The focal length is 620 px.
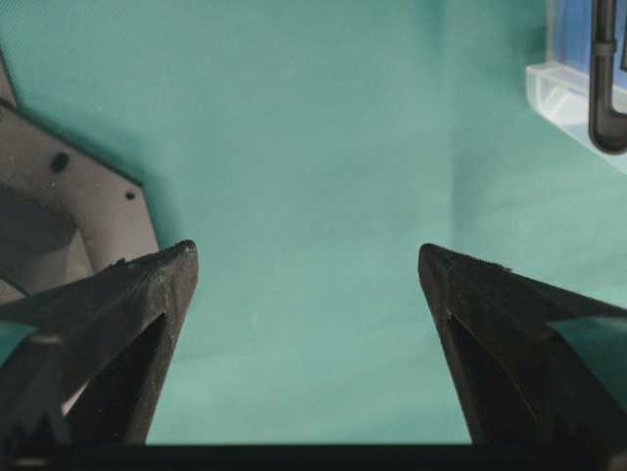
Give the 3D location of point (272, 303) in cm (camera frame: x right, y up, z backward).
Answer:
(-2.0, -4.8, -41.1)

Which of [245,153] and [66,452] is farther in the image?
[245,153]

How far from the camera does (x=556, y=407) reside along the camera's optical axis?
9.3 cm

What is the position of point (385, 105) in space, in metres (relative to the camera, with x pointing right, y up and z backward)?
(0.047, 0.072, -0.361)

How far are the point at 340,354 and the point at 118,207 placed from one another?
186 millimetres

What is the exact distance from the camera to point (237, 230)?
384 millimetres

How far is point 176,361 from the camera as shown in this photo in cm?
42.2

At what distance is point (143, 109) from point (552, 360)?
292 millimetres

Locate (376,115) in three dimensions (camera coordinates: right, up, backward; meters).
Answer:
(0.042, 0.067, -0.362)

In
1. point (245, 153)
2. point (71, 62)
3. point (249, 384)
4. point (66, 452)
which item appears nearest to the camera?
point (66, 452)

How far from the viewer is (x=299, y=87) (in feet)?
1.146

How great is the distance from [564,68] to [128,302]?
1.000ft

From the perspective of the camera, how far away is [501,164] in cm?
38.8

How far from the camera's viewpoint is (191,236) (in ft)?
1.253

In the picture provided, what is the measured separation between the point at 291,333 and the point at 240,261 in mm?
66

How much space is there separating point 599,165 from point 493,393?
317 millimetres

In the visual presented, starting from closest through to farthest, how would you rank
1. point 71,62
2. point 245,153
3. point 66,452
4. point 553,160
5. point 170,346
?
point 66,452
point 170,346
point 71,62
point 245,153
point 553,160

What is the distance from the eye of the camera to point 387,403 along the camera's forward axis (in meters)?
0.464

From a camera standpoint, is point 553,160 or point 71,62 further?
point 553,160

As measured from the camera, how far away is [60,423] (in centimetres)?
9.3

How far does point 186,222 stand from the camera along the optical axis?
377mm

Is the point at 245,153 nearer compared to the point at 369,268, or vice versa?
the point at 245,153

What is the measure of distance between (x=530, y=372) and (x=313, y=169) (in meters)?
0.279
